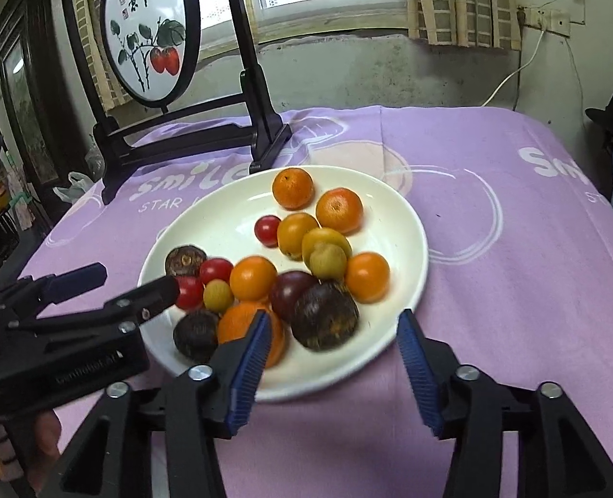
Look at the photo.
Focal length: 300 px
depth of the black stand seen at <149, 19>
(Unit: inches)
Answer: ~11.1 inches.
depth of the white plate seen at <411, 221>
(Unit: inches)
Answer: ~9.3 inches.
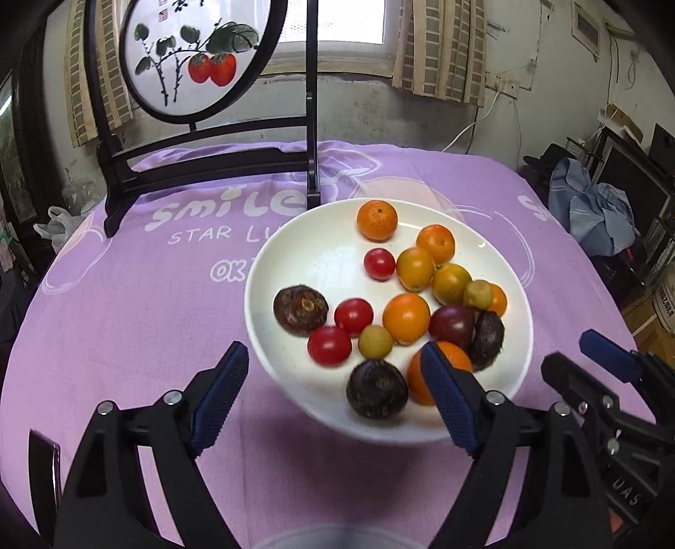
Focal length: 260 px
depth of the spot at <452, 345>
(Unit: inches)
Answer: ~6.3 inches.
depth of the white plate seen at <262, 270>
(Unit: inches)
Answer: ~8.5 inches.
